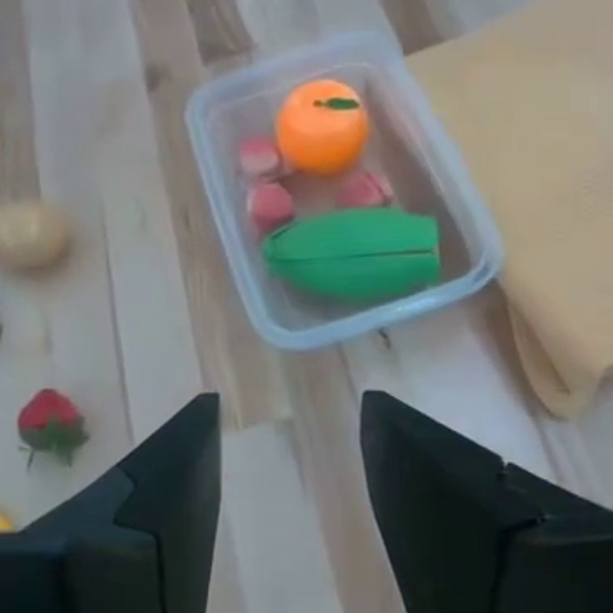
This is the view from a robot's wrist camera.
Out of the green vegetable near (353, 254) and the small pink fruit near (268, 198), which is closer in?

green vegetable

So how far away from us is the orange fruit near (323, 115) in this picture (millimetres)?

308

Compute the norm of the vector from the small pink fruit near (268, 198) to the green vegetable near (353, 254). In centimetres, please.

7.0

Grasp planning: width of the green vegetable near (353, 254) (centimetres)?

4.7

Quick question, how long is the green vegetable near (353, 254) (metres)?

0.087

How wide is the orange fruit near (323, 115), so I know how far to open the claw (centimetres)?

5.0

